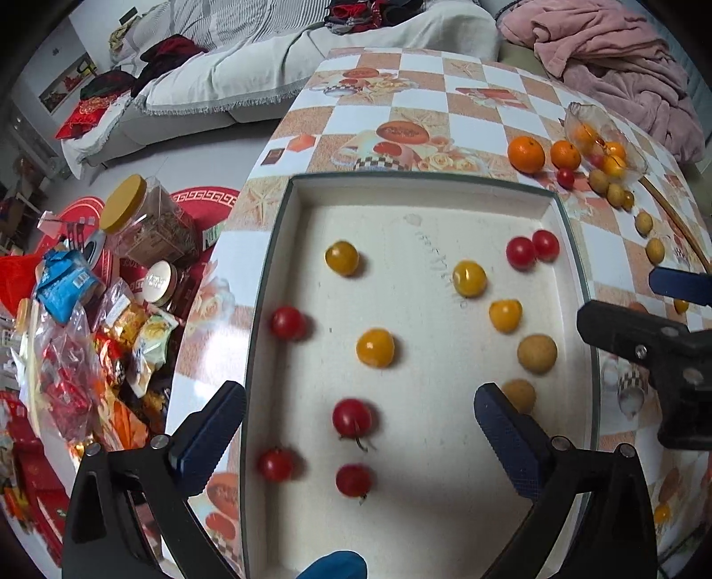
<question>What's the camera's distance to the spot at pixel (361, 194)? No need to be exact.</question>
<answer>20 cm</answer>
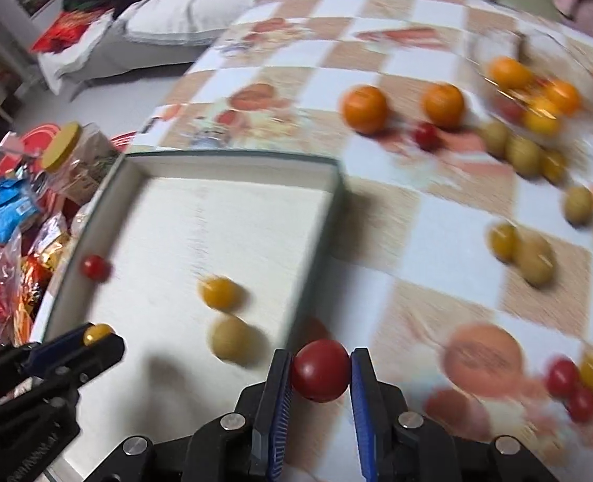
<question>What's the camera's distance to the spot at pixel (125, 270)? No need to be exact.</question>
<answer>25 cm</answer>
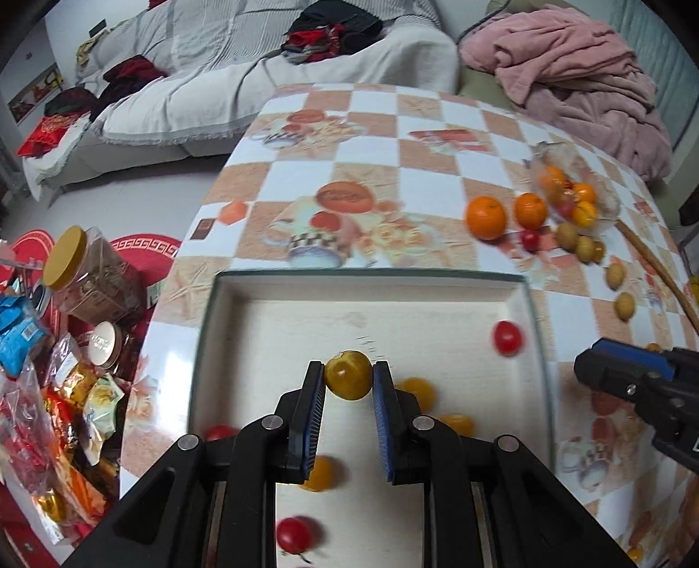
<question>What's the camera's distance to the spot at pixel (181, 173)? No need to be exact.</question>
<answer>113 cm</answer>
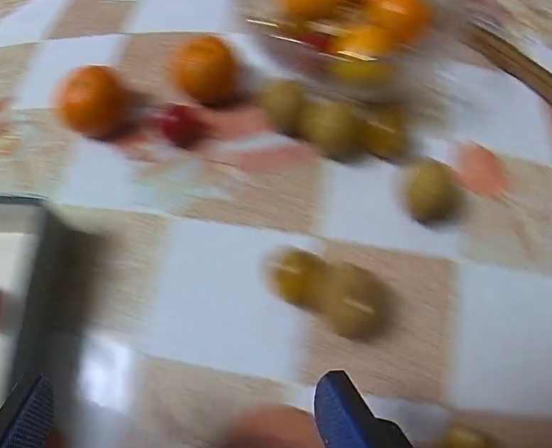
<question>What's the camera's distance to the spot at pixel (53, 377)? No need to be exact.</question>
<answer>17 cm</answer>
